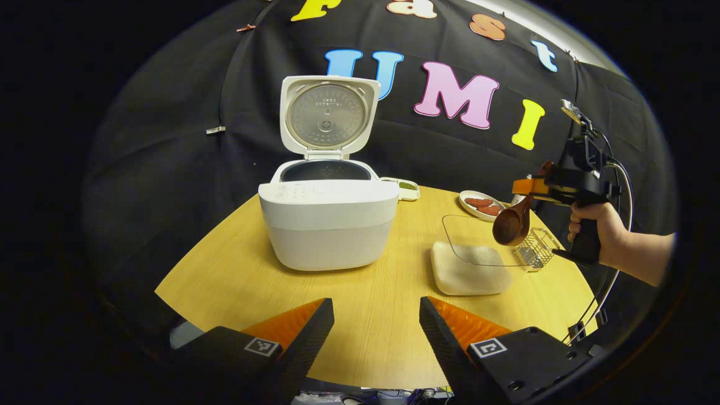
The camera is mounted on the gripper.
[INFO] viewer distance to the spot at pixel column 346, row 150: 20.9 inches
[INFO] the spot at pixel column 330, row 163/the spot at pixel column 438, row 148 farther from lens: the spot at pixel column 438, row 148
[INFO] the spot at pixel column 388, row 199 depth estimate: 11.4 inches
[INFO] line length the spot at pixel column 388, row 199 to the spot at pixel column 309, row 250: 6.3 inches
